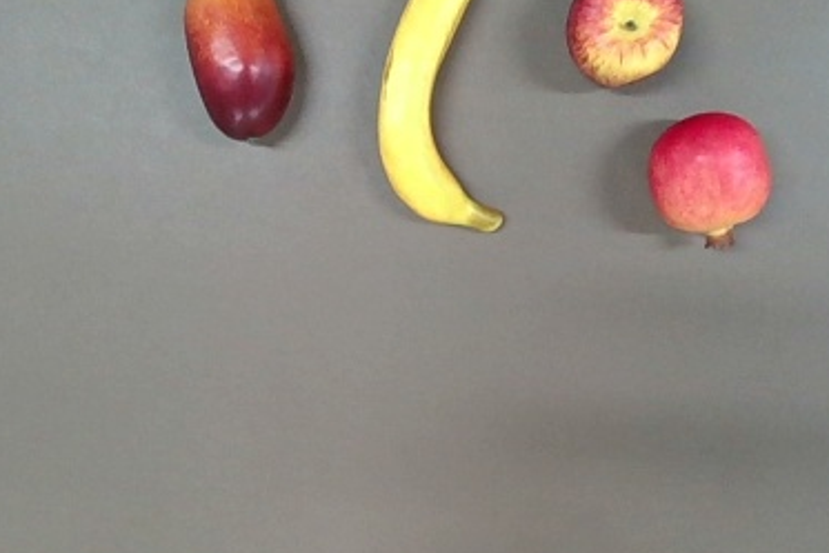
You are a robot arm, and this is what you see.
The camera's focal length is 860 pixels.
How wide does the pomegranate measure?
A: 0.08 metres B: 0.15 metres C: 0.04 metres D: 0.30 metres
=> A: 0.08 metres
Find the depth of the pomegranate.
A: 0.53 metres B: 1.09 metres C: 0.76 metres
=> A: 0.53 metres
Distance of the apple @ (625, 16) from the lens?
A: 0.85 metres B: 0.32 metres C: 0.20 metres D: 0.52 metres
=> D: 0.52 metres
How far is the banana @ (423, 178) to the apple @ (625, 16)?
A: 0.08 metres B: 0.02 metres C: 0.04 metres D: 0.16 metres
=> D: 0.16 metres
